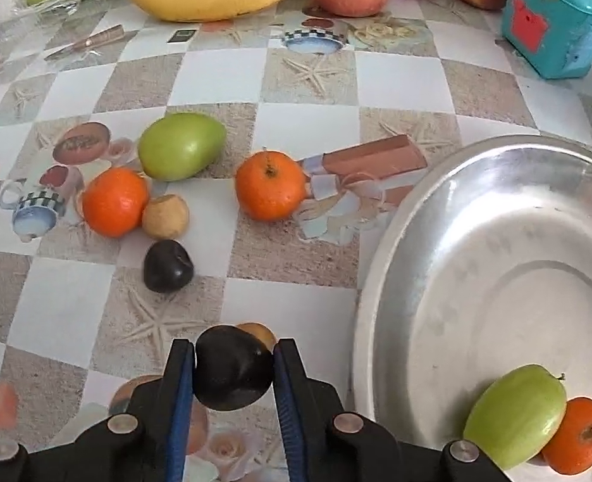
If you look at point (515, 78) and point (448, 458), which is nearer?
point (448, 458)

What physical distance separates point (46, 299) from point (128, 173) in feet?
0.30

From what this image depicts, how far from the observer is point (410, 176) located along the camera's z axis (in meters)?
0.22

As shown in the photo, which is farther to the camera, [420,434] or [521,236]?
[521,236]

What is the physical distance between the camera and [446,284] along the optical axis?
18.7 centimetres

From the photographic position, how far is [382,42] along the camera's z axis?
27.3cm

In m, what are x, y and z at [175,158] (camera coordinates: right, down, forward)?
(-0.065, -0.046, 0.202)

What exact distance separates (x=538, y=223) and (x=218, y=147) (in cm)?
19.6

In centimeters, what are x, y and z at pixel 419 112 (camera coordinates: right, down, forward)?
(8.4, -8.3, 23.8)

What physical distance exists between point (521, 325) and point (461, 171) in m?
0.09

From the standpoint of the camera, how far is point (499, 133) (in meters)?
0.23

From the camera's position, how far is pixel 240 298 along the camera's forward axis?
19.2 centimetres

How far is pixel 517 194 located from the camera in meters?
0.20

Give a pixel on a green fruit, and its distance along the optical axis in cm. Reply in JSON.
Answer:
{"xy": [181, 145], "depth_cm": 20.2}

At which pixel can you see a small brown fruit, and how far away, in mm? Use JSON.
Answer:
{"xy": [166, 216], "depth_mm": 194}

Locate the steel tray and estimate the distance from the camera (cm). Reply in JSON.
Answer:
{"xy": [548, 196], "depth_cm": 19.8}

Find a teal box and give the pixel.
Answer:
[557,16]

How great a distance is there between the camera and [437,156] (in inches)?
8.72

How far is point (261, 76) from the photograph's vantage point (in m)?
0.26

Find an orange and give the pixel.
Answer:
(576, 435)

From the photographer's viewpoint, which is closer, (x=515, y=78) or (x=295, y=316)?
(x=295, y=316)

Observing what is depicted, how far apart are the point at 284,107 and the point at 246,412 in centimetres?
18.6
